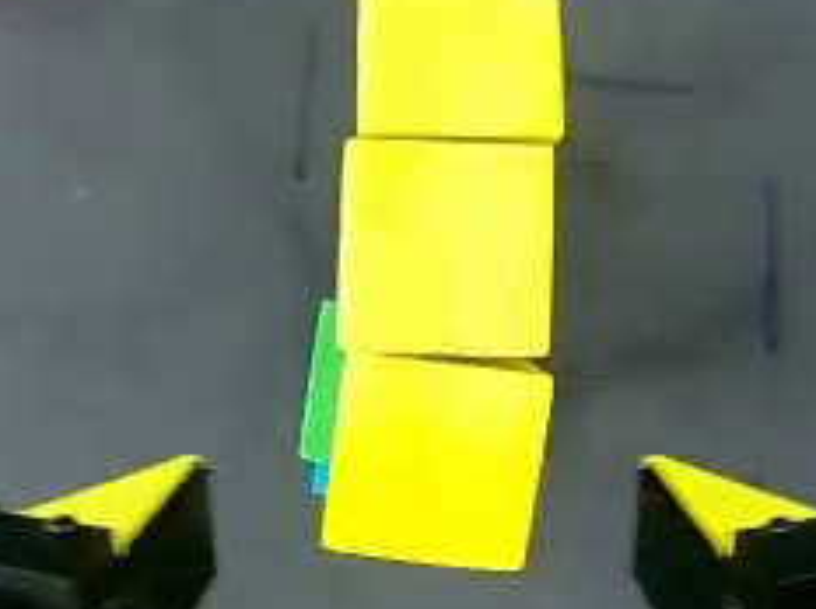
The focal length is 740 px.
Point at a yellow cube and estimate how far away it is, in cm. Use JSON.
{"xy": [453, 12], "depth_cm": 10.7}
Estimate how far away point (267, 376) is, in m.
0.186
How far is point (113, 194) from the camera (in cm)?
19.0
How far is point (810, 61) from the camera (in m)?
0.201
